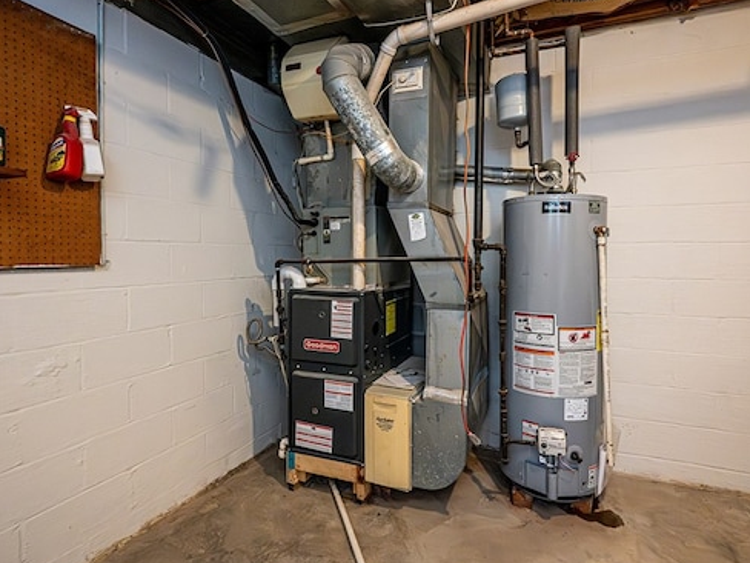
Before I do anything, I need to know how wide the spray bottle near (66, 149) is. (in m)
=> 0.120 metres
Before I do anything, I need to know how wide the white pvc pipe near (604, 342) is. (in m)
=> 0.028 metres
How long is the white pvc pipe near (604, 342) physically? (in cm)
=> 107.0 centimetres
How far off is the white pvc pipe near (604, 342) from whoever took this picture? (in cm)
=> 219.9 centimetres
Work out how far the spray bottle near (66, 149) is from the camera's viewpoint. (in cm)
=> 177.6 centimetres
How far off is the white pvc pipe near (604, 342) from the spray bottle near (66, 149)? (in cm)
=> 233.5 centimetres
